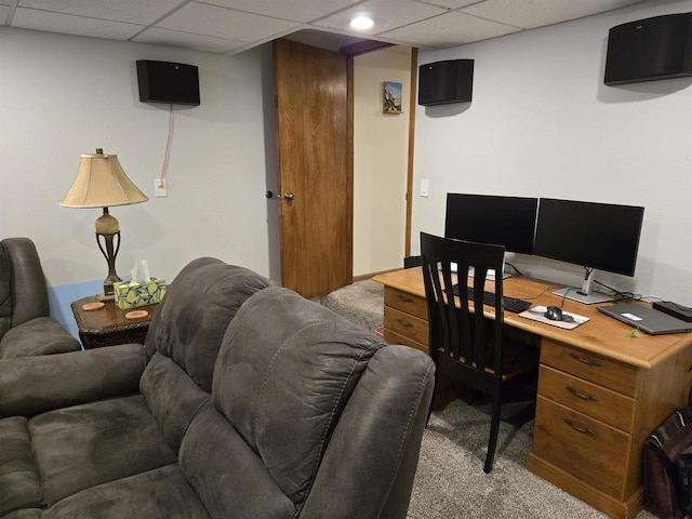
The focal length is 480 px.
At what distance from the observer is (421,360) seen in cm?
115

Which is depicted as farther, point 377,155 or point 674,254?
point 377,155

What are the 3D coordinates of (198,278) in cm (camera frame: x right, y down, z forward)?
(-59, 8, 192)

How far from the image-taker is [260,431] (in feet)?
4.17

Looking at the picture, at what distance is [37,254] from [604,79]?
3.20 meters

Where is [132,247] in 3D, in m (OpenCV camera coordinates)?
(-1.51, -0.09, 3.42)

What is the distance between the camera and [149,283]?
102 inches

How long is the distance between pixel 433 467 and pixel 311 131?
2.73 meters

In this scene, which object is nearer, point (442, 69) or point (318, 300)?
point (442, 69)

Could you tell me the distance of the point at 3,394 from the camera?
1.78 m

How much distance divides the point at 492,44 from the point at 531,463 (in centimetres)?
237

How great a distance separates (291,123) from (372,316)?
1.64 meters

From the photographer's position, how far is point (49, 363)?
6.29ft

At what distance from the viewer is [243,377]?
4.53 ft

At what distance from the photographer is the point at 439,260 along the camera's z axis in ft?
7.09

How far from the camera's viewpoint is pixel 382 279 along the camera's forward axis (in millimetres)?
2824

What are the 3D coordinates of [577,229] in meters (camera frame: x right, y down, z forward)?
(1.14, -0.15, 2.38)

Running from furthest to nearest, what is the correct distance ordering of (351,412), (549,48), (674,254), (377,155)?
1. (377,155)
2. (549,48)
3. (674,254)
4. (351,412)

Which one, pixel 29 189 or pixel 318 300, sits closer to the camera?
pixel 29 189

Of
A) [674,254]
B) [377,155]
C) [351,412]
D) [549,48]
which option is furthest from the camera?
[377,155]

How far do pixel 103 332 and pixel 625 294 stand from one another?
2.53 m

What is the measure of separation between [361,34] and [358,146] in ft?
5.85

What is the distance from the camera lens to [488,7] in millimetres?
2312
